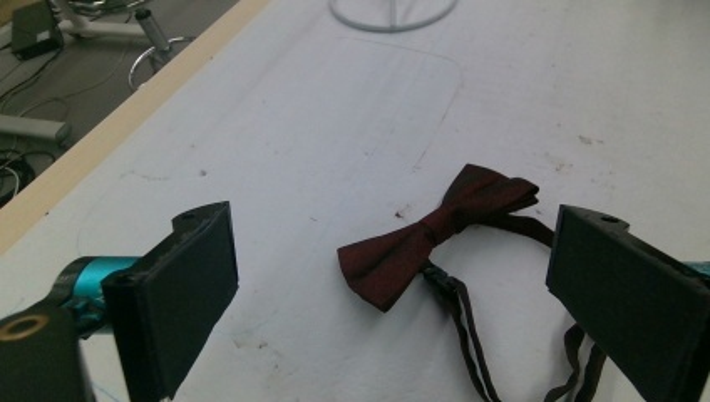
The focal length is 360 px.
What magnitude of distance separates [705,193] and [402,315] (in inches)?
8.11

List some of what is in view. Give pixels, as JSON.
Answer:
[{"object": "bow tie", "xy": [436, 230]}]

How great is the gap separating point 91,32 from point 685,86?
207.1 centimetres

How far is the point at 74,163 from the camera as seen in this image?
32.9 cm

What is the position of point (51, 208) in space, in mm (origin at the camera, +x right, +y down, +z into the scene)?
(-251, 6, 297)

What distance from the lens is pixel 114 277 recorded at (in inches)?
2.38

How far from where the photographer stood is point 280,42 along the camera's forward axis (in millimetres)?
364

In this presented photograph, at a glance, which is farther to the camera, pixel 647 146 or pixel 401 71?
pixel 401 71

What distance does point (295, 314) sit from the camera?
8.46 inches

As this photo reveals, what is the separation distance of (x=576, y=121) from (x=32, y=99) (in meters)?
1.95

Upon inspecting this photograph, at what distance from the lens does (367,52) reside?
13.39 inches

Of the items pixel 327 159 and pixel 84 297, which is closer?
pixel 84 297

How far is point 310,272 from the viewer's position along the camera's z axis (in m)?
0.23

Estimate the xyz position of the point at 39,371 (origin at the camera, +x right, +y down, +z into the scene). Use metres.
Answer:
(-0.042, 0.023, 0.048)

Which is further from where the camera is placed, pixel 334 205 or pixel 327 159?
pixel 327 159

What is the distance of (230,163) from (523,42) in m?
0.28

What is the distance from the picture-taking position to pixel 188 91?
1.113ft

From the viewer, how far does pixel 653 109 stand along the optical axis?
266mm
